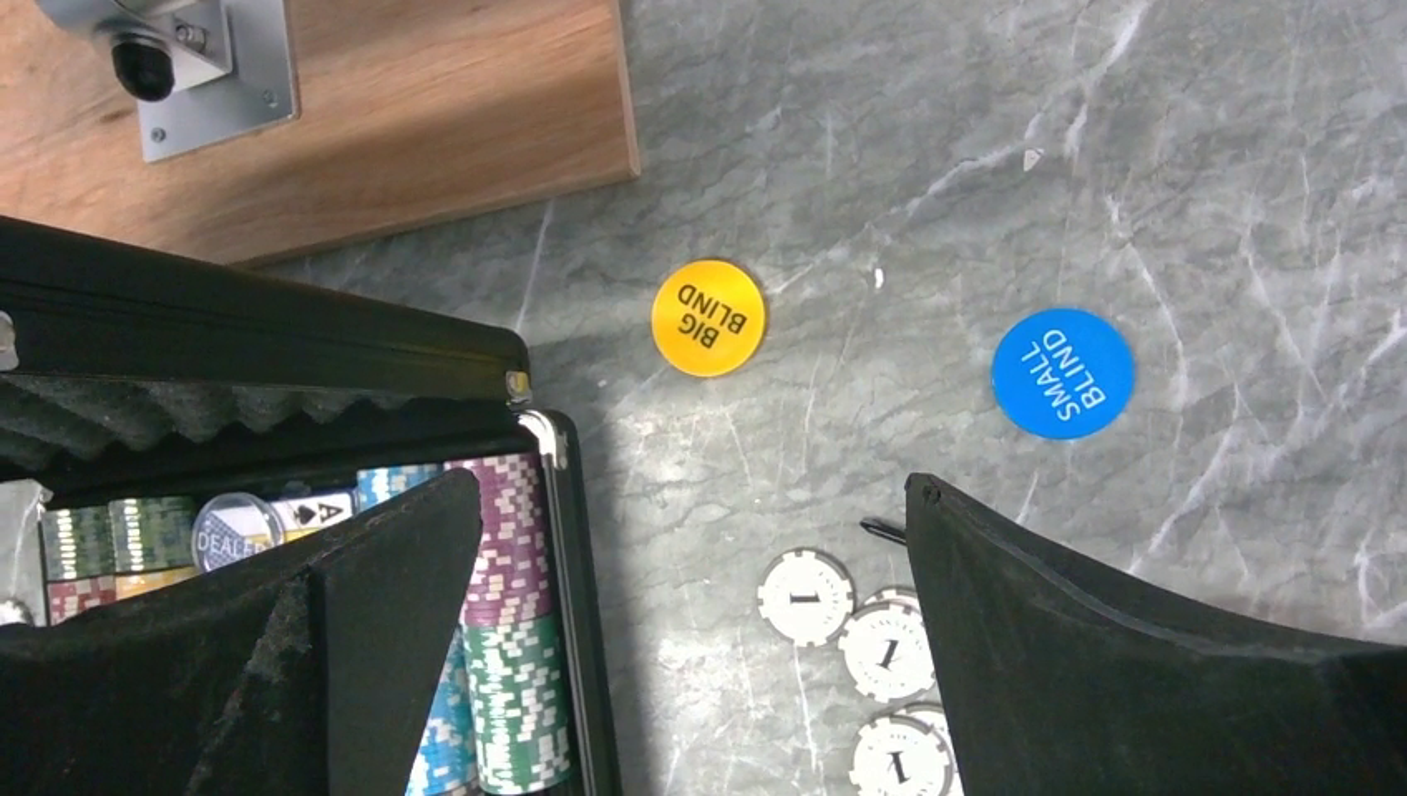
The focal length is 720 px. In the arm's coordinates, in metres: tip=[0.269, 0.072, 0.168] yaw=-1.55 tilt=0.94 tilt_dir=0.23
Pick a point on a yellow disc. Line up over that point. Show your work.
Yellow disc: at (710, 310)
Where the gripper would land: (811, 454)
Gap right in the image ≈ -0.042 m
Gap up in the image ≈ 0.062 m
Image right, in the arm's axes = (cos(yaw), sin(yaw)) = (cos(-1.55), sin(-1.55)) = (0.021, -1.000)
Image up, in the arm's axes = (-sin(yaw), cos(yaw)) = (1.000, 0.021)
Move = gap right × image right + gap up × image up = -0.042 × (0.021, -1.000) + 0.062 × (1.000, 0.021) = (0.061, 0.043) m
Target = tip + move = (0.269, 0.072) + (0.061, 0.043) = (0.330, 0.115) m
Distance to move = √(0.061² + 0.043²) = 0.075 m
Lined up already (within 0.02 m)? 0.075 ≥ 0.02, so no
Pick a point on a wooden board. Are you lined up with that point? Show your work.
Wooden board: at (467, 95)
Where the gripper would land: (811, 454)
Gap right in the image ≈ -0.156 m
Gap up in the image ≈ 0.166 m
Image right, in the arm's axes = (cos(yaw), sin(yaw)) = (cos(-1.55), sin(-1.55)) = (0.021, -1.000)
Image up, in the arm's axes = (-sin(yaw), cos(yaw)) = (1.000, 0.021)
Move = gap right × image right + gap up × image up = -0.156 × (0.021, -1.000) + 0.166 × (1.000, 0.021) = (0.163, 0.159) m
Target = tip + move = (0.269, 0.072) + (0.163, 0.159) = (0.432, 0.231) m
Distance to move = √(0.163² + 0.159²) = 0.228 m
Lined up (within 0.02 m)? 0.228 ≥ 0.02, so no
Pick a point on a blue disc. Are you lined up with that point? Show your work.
Blue disc: at (1062, 364)
Where the gripper would land: (811, 454)
Gap right in the image ≈ 0.098 m
Gap up in the image ≈ 0.036 m
Image right, in the arm's axes = (cos(yaw), sin(yaw)) = (cos(-1.55), sin(-1.55)) = (0.021, -1.000)
Image up, in the arm's axes = (-sin(yaw), cos(yaw)) = (1.000, 0.021)
Move = gap right × image right + gap up × image up = 0.098 × (0.021, -1.000) + 0.036 × (1.000, 0.021) = (0.038, -0.097) m
Target = tip + move = (0.269, 0.072) + (0.038, -0.097) = (0.307, -0.025) m
Distance to move = √(0.038² + (-0.097)²) = 0.104 m
Lined up (within 0.02 m)? 0.104 ≥ 0.02, so no
